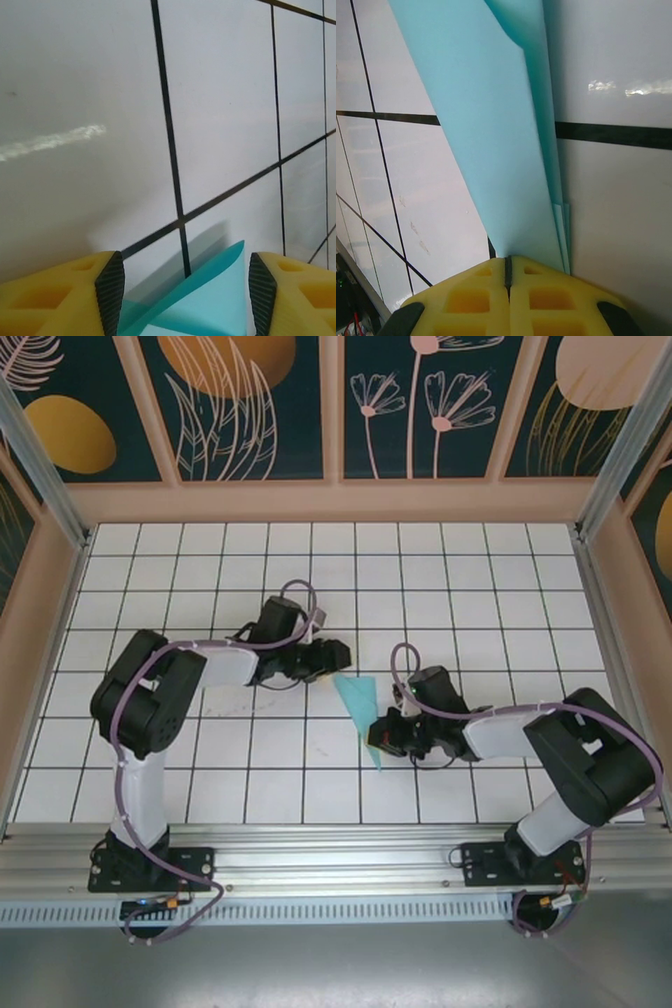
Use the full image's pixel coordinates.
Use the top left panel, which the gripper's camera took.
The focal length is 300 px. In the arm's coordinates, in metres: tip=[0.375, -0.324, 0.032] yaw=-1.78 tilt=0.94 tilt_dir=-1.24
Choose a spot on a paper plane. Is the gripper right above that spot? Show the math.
Paper plane: pixel (207, 299)
Spot straight below the gripper: (137, 248)
Gap right in the picture ~ 0.032 m
Gap up in the picture ~ -0.029 m
Picture right, in the arm's axes = (cos(yaw), sin(yaw)) = (cos(-1.78), sin(-1.78)) = (-0.208, -0.978)
Picture up, in the arm's axes = (-sin(yaw), cos(yaw)) = (0.978, -0.208)
Move = gap right * picture right + gap up * picture up = 0.032 * (-0.208, -0.978) + (-0.029) * (0.978, -0.208) = (-0.035, -0.025) m
Target = tip + move = (0.375, -0.324) + (-0.035, -0.025) = (0.340, -0.349) m
Length of the move = sqrt((-0.035)**2 + (-0.025)**2) = 0.043 m
Lined up (within 0.02 m)? 0.043 >= 0.02, so no
